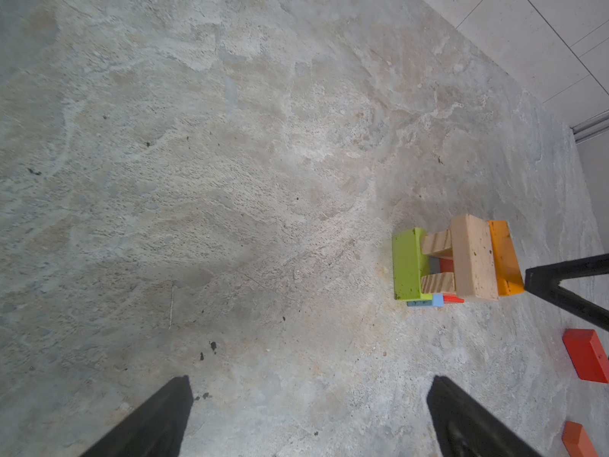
Range to point (469, 58)? Use inches.

17.6

How far is point (76, 100) from where the picture was taken? Use inches.

6.5

How far from the camera would you say point (337, 95) is? Use inches.

10.7

Is it the case that point (605, 207) lies farther from the camera than point (129, 336)?

yep

Can you tell how far point (201, 327) is from the camera? Use inches.

6.3

Point (153, 63) is how far from the camera? Use inches.

7.6

If I drew a straight line from point (76, 100) to point (337, 95), how long would it be? Use inches.

8.3

what is distance between point (153, 63) and point (469, 58)
Use inches.

19.5

